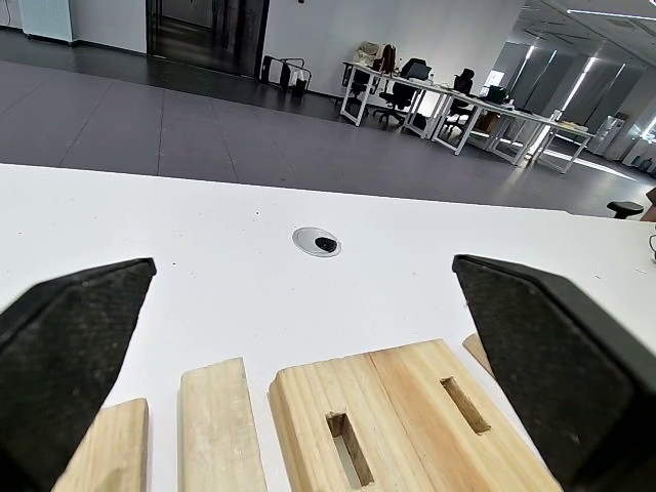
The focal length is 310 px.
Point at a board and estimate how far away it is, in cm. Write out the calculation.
Pixel: (219, 451)
Edge pixels: (181, 424), (253, 424)
Size in the image = 253 - 181 = 72 px
True size: about 3.5 cm
Depth = focal length * true size / size in the image = 310 * 3.5 / 72 = 15.1 cm
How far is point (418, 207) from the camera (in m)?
0.56
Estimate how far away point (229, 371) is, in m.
0.18
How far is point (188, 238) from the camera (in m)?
0.32
